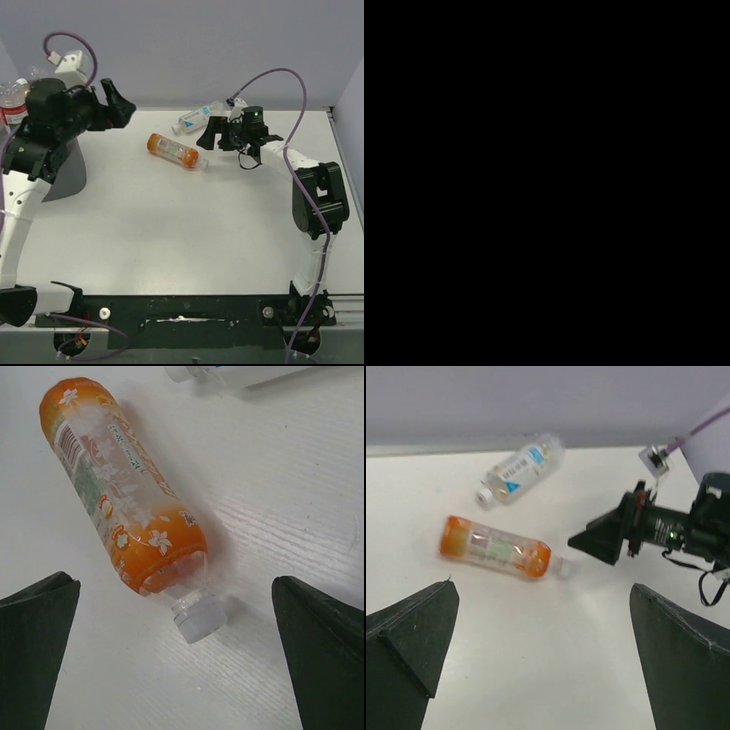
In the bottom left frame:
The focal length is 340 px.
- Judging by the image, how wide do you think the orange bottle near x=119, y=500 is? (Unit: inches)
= 2.3
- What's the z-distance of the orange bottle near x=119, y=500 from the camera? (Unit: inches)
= 8.8
